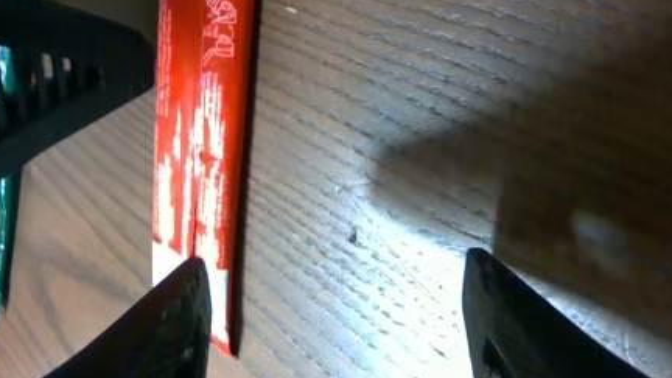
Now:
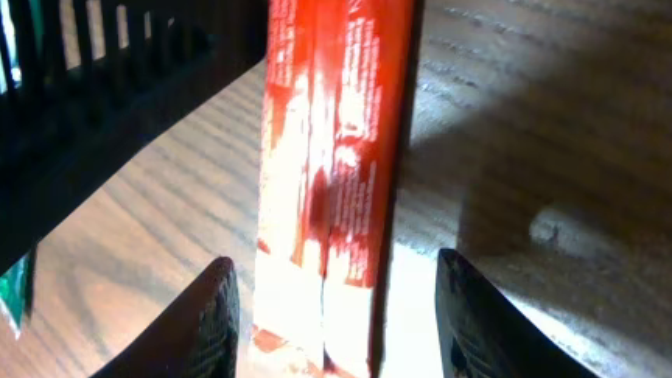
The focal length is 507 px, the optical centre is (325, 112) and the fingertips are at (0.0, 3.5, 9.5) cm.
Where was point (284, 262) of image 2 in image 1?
[167, 249]
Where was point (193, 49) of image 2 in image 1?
[87, 81]
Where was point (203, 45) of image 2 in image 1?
[95, 78]
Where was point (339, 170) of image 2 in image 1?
[200, 179]
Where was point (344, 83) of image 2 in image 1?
[201, 116]
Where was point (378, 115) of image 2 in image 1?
[224, 140]
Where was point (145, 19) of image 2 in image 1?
[47, 61]
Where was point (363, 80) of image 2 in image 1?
[212, 114]
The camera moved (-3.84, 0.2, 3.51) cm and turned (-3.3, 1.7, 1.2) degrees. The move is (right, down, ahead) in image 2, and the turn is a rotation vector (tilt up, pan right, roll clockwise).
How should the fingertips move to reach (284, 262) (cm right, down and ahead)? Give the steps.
In image 1: (167, 249)
Lens distortion: small
With the camera's turn undone = (167, 249) rotated by (3.3, -1.7, -1.2) degrees = (155, 223)
Disparity in x = 155 - 284 = -129 px
Pixels from centre = 155 - 325 = -170 px
Depth = (focal length · move right - pixels from centre · move ahead) / disparity = (507 · (-3.84) - (-170) · 3.51) / (-129) = (-1946.88 - (-596.7)) / (-129) = -1350.18 / (-129) = 10.5 cm
Right of the camera = (x - centre x) · depth / focal length = (284 - 325) · 10.5 / 507 = -0.8 cm
Down from the camera = (y - centre y) · depth / focal length = (262 - 112) · 10.5 / 507 = 3.1 cm
Offset = (right, down, depth) - fingertips = (-0.8, 3.1, 10.5) - (0.0, 3.5, 9.5) = (-0.8, -0.4, 1.0) cm
Between the fingers? maybe
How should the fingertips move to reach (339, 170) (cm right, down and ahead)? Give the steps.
In image 1: (200, 179)
Lens distortion: small
With the camera's turn undone = (200, 179) rotated by (3.3, -1.7, -1.2) degrees = (186, 153)
Disparity in x = 186 - 339 = -153 px
Pixels from centre = 186 - 325 = -139 px
Depth = (focal length · move right - pixels from centre · move ahead) / disparity = (507 · (-3.84) - (-139) · 3.51) / (-153) = (-1946.88 - (-487.89)) / (-153) = -1458.99 / (-153) = 9.5 cm
Right of the camera = (x - centre x) · depth / focal length = (339 - 325) · 9.5 / 507 = 0.3 cm
Down from the camera = (y - centre y) · depth / focal length = (170 - 112) · 9.5 / 507 = 1.1 cm
Offset = (right, down, depth) - fingertips = (0.3, 1.1, 9.5) - (0.0, 3.5, 9.5) = (0.3, -2.4, 0.0) cm
Between the fingers? no
